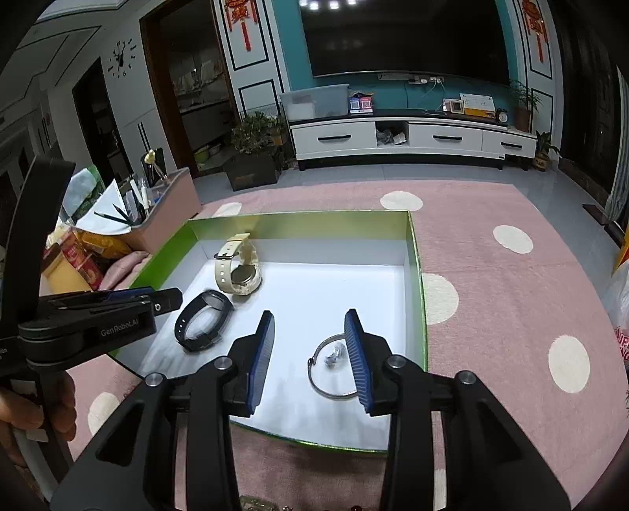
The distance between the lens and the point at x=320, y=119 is 1.50 metres.
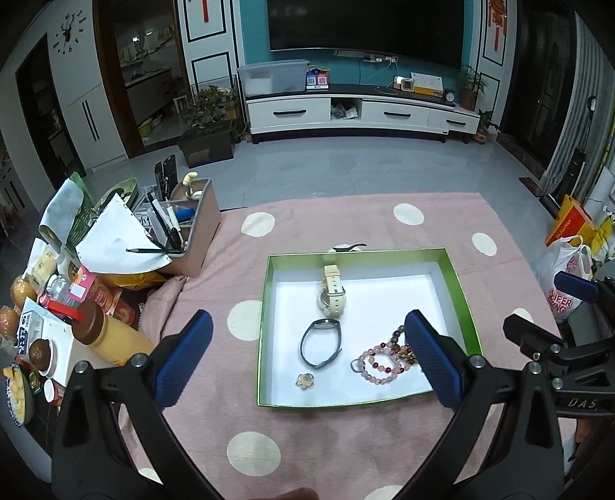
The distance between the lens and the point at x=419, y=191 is 1.29 metres.
